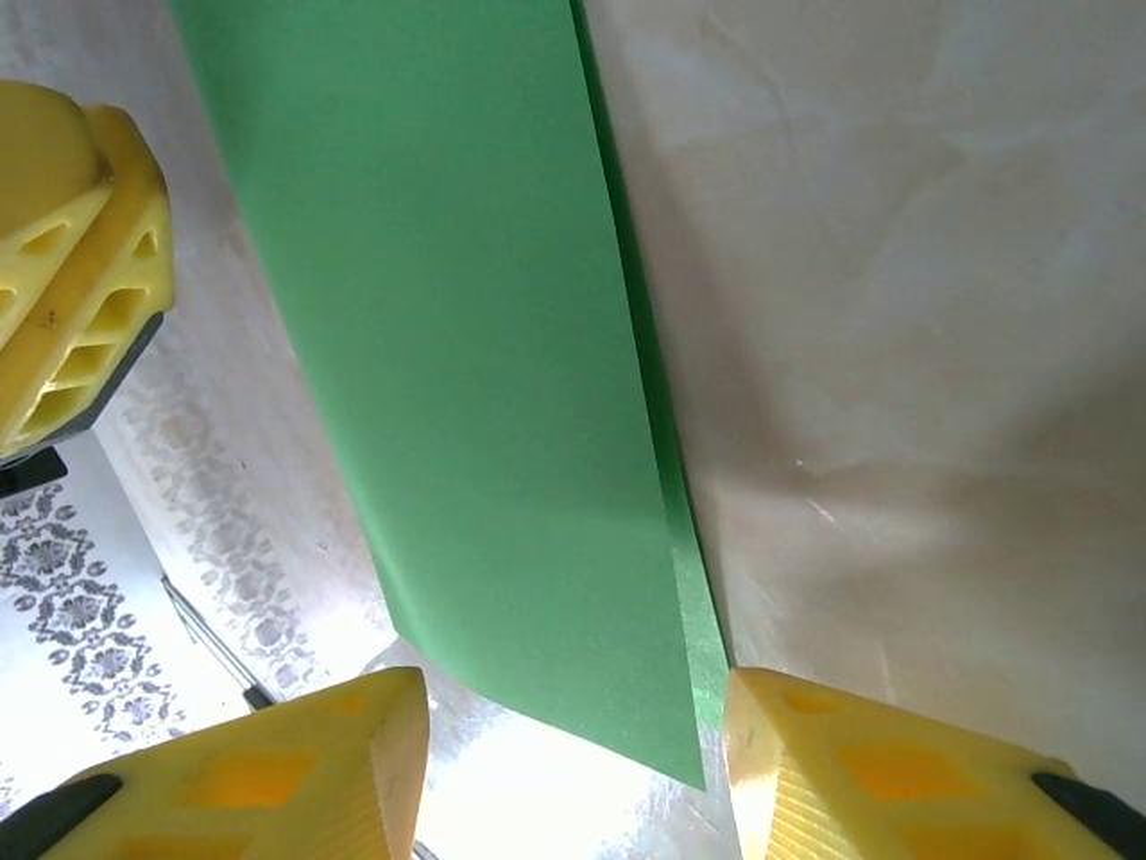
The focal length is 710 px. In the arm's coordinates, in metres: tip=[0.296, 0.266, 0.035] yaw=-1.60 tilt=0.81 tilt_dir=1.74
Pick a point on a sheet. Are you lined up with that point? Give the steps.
Sheet: at (466, 361)
Spot straight below the gripper: (687, 610)
Error right in the image ≈ -0.047 m
Error up in the image ≈ 0.026 m
Image right, in the arm's axes = (cos(yaw), sin(yaw)) = (cos(-1.60), sin(-1.60)) = (-0.029, -1.000)
Image up, in the arm's axes = (-sin(yaw), cos(yaw)) = (1.000, -0.029)
Move = error right · image right + error up · image up = -0.047 · (-0.029, -1.000) + 0.026 · (1.000, -0.029) = (0.027, 0.046) m
Target = tip + move = (0.296, 0.266) + (0.027, 0.046) = (0.323, 0.312) m
Length of the move = √(0.027² + 0.046²) = 0.053 m
Lined up (within 0.02 m)? 0.053 ≥ 0.02, so no
